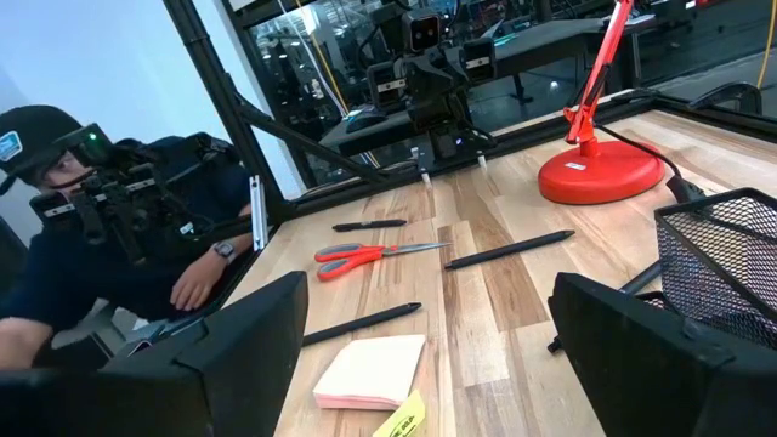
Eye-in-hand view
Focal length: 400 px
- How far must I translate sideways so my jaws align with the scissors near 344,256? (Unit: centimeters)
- Close to 8.2 cm left.
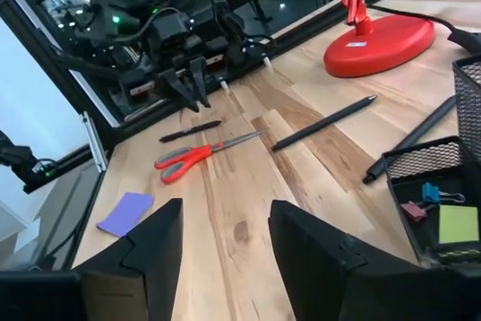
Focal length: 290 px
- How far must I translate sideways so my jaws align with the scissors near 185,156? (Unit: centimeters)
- Close to 3.8 cm left.
